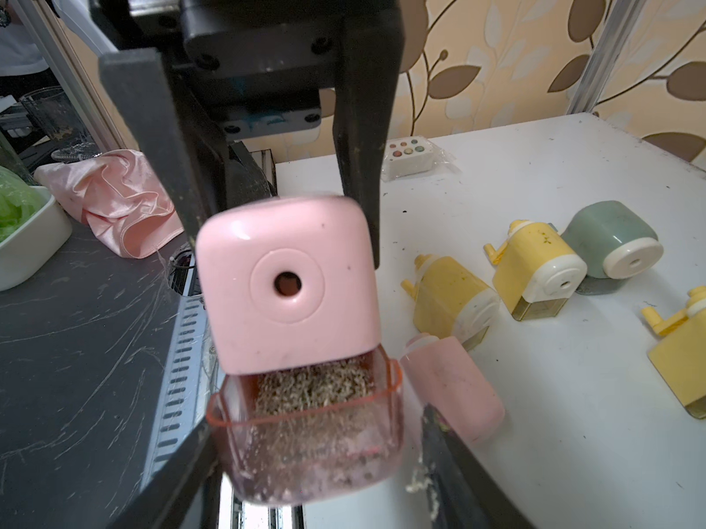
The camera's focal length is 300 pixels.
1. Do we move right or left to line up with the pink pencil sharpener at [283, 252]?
left
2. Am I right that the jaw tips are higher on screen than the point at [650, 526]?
yes
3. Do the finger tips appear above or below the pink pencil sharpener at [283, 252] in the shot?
below
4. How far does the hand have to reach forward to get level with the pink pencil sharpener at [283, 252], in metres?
0.011
